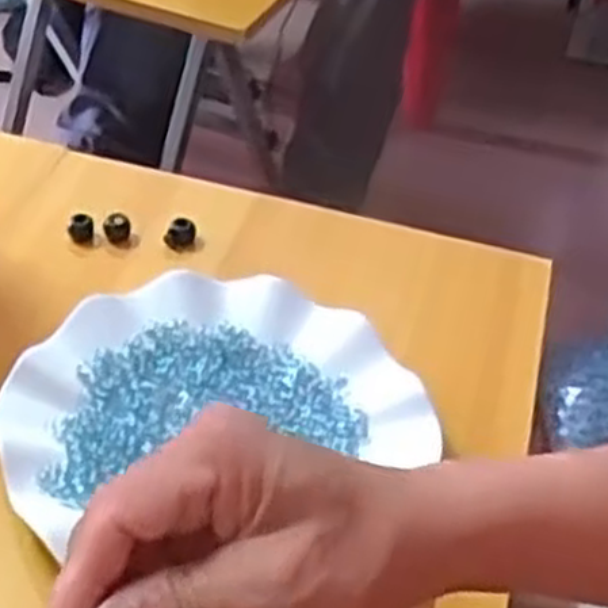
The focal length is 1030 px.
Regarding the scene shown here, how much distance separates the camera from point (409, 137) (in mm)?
1588

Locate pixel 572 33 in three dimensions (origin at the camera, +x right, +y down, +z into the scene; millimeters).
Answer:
(446, -455, 1758)

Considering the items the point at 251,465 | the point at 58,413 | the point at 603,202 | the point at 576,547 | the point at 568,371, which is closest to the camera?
the point at 251,465

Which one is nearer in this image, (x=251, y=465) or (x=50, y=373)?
(x=251, y=465)

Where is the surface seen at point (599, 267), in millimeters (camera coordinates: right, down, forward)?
(425, -56, 1555)

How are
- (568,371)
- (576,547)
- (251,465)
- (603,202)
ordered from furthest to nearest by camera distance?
(603,202), (568,371), (576,547), (251,465)

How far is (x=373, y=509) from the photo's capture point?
0.323 meters

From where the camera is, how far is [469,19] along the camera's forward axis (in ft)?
5.645

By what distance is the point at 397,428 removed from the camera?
1.536 feet

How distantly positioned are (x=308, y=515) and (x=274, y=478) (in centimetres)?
1.5

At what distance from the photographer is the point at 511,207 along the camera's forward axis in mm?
1614

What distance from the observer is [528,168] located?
64.06 inches

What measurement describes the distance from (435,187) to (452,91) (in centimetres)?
16.2

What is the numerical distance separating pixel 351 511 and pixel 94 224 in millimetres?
306

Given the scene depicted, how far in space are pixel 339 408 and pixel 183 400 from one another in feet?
0.235

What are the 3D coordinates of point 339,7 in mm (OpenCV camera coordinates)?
(43, -362, 1246)

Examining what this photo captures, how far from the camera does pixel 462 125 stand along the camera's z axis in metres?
1.630

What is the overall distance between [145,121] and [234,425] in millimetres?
947

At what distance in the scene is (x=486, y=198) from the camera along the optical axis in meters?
1.612

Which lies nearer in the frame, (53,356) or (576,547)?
(576,547)

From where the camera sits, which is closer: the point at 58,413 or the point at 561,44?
the point at 58,413

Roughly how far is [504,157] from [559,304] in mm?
250

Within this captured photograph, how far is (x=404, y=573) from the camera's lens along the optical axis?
1.085 feet
